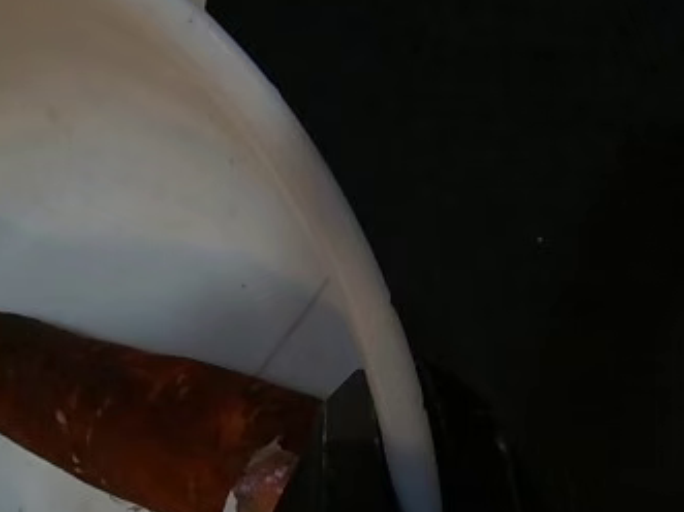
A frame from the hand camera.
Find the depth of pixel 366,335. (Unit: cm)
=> 7.7 cm
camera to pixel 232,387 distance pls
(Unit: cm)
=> 11.6 cm
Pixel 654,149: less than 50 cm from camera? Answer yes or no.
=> No
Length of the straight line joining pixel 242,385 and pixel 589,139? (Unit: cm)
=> 61.9 cm
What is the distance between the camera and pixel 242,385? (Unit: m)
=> 0.116 m
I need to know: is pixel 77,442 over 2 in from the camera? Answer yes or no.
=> Yes
